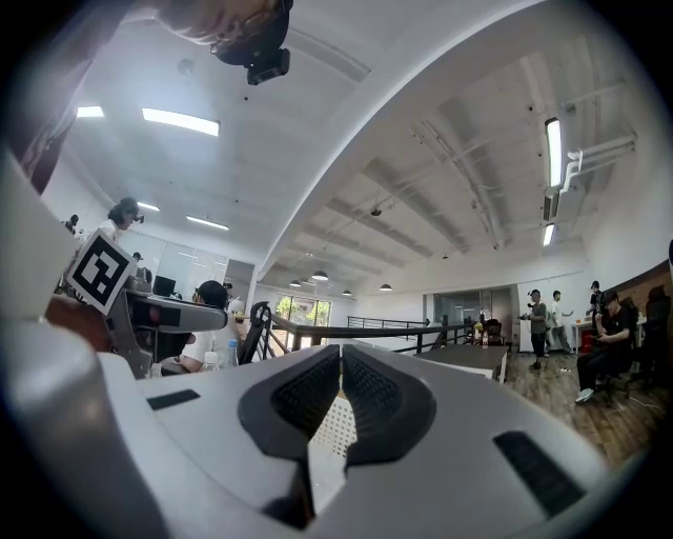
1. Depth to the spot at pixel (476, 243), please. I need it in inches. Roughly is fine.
around 175 in
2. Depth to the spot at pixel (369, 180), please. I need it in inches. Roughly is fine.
around 115 in
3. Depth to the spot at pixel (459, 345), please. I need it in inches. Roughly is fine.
around 72 in
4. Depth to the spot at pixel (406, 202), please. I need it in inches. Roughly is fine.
around 125 in
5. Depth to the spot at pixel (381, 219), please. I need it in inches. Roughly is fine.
around 170 in
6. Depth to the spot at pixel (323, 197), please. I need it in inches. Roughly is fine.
around 55 in
